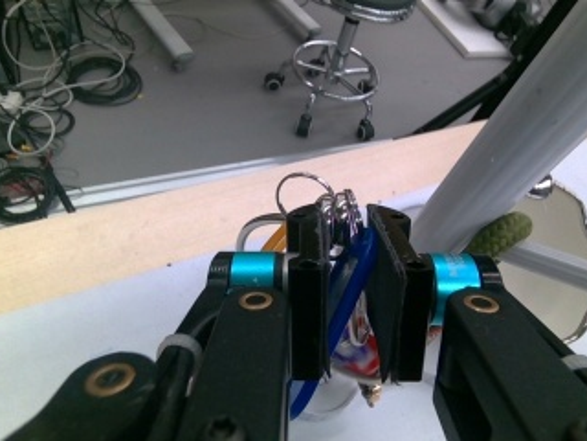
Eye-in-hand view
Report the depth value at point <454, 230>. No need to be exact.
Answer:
12 cm
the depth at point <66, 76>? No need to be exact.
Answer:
128 cm
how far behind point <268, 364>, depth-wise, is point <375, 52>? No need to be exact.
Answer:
170 cm
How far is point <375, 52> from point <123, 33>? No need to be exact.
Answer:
103 cm
